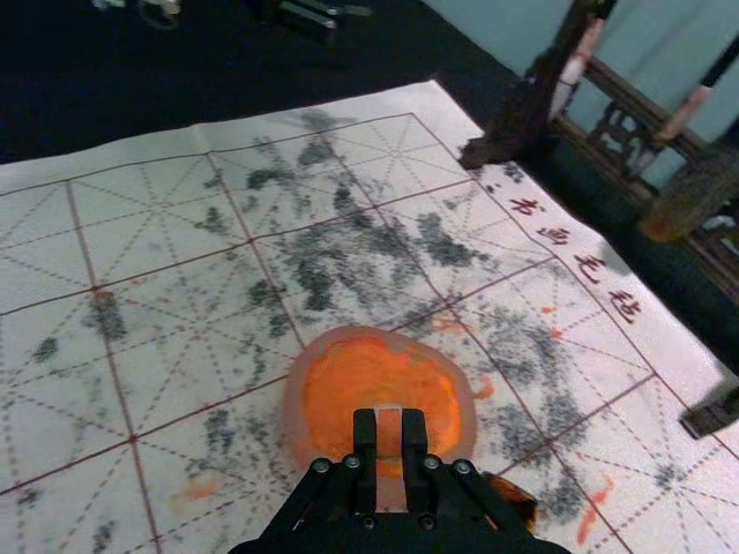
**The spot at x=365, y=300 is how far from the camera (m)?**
0.293 m

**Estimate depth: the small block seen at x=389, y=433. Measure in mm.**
152 mm

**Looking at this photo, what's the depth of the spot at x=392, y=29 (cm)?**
52.9 cm

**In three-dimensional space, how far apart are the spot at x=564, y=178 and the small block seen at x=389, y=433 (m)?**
0.327 m

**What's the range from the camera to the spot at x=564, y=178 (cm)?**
39.8 cm

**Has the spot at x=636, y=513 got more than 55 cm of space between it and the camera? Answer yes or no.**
No

